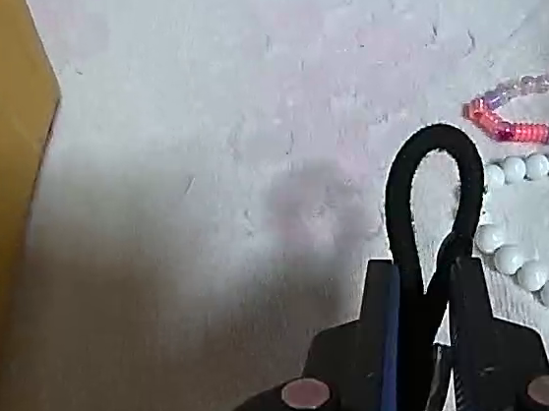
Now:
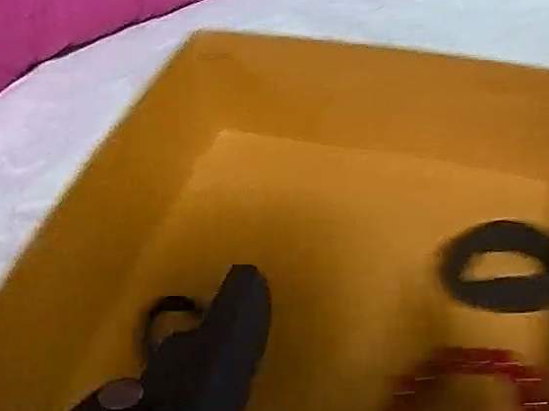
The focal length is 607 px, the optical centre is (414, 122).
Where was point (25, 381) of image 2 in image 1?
out of view
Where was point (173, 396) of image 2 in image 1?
on the gripper
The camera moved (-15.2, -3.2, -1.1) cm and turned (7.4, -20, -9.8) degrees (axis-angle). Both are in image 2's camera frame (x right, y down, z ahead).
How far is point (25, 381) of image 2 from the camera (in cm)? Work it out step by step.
Same point in image 1: out of view, so can't triangulate
Estimated depth ≈ 16.3 cm
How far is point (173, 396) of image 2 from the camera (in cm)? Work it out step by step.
Same point in image 1: it moves with the camera, so can't triangulate
Estimated depth ≈ 7.3 cm
